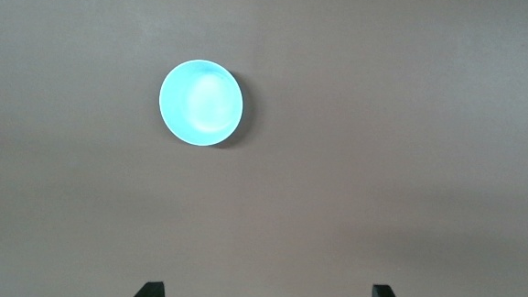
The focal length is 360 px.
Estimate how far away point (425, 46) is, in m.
0.508
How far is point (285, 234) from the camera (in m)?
0.572
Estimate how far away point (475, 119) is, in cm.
52.4
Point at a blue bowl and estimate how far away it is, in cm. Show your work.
Location: (201, 101)
Opposite edges: (200, 60), (200, 146)
Span in the image = 146 - 60 = 86 px
Actual span ≈ 12.2 cm
Depth = focal length · actual span / span in the image = 360 · 12.2 / 86 = 51.1 cm
